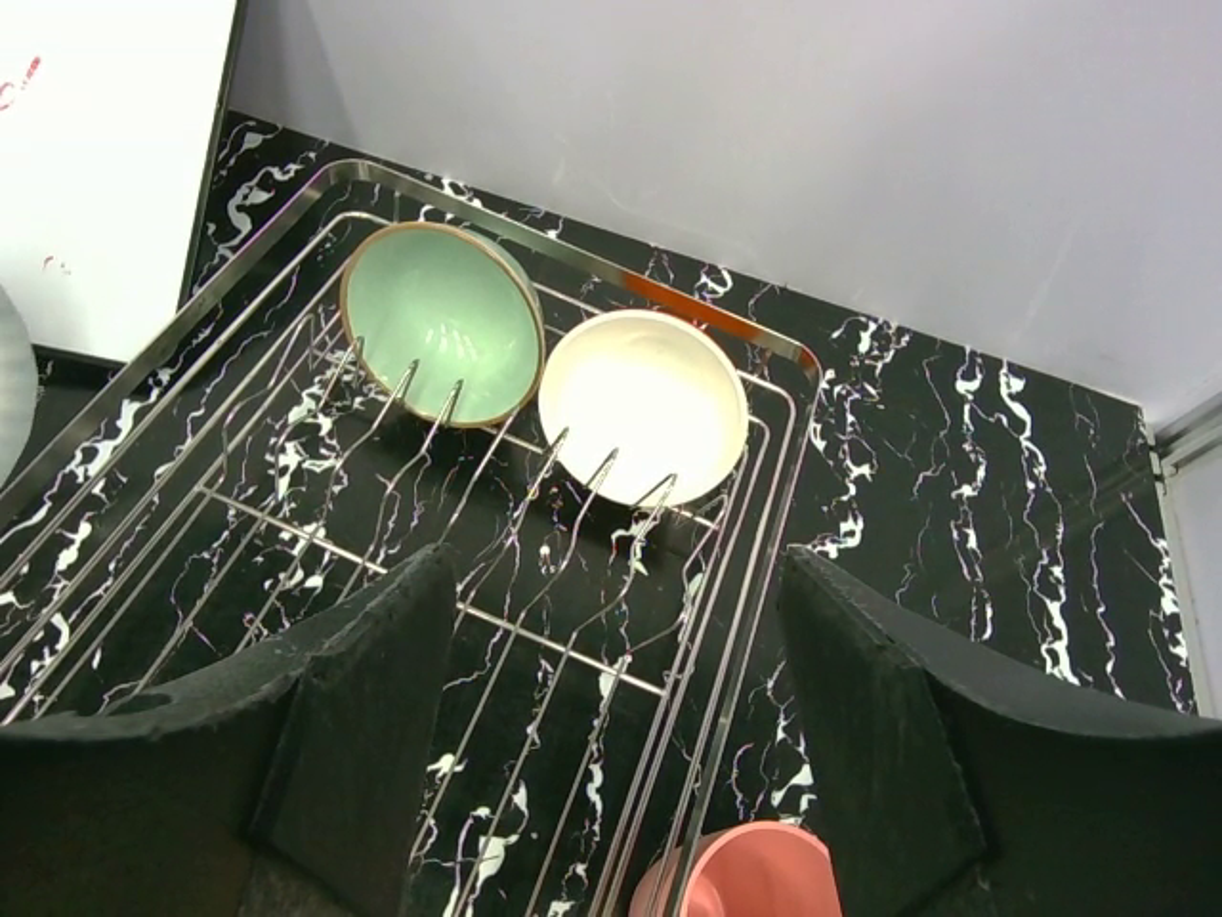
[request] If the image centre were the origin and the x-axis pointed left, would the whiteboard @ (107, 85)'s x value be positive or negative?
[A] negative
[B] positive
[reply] B
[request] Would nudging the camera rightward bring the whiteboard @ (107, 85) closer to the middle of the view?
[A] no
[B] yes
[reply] A
